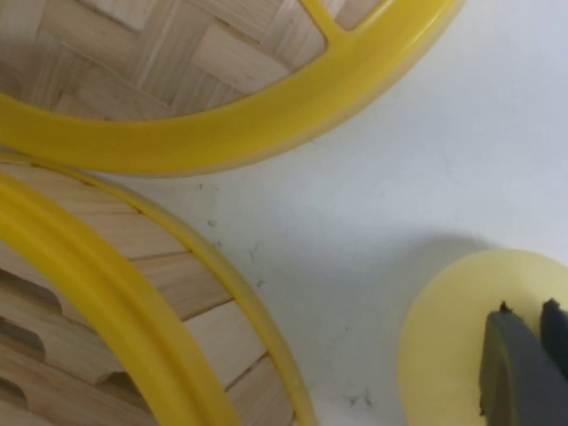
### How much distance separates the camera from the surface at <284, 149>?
155 millimetres

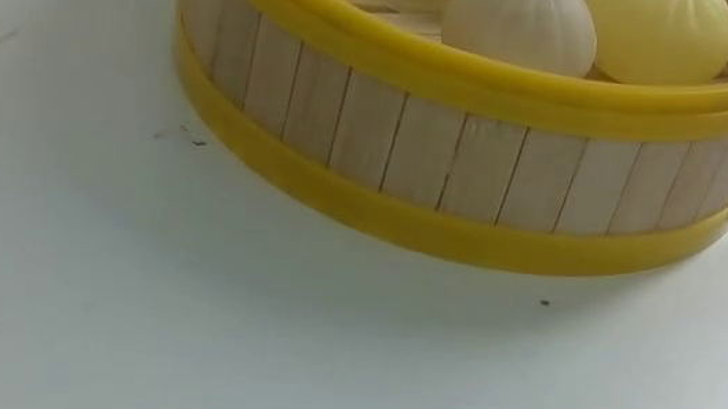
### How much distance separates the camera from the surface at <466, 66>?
352 millimetres

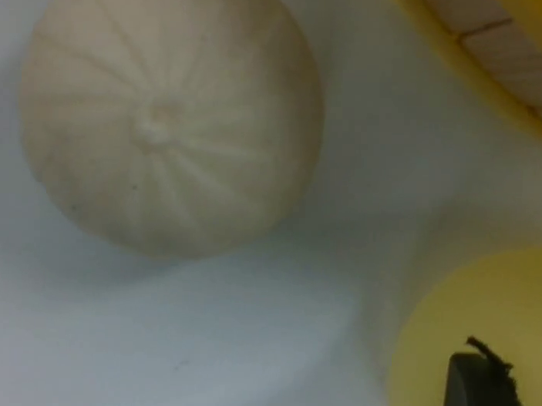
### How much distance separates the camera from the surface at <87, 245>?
145 millimetres

